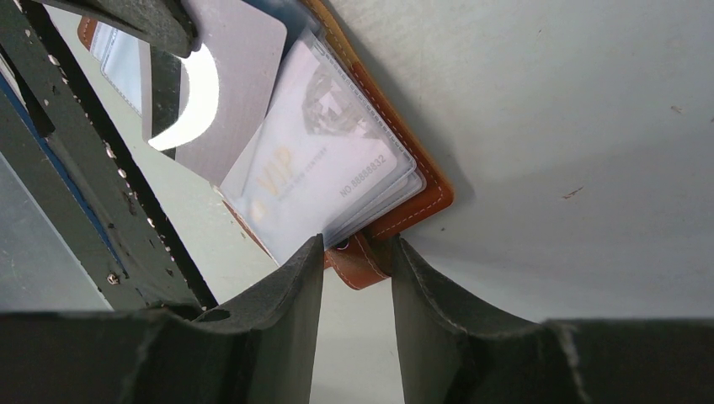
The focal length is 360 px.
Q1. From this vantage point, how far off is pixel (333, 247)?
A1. ~0.152 metres

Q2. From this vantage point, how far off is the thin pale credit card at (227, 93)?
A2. ~0.136 metres

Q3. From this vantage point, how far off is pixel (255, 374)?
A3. ~0.053 metres

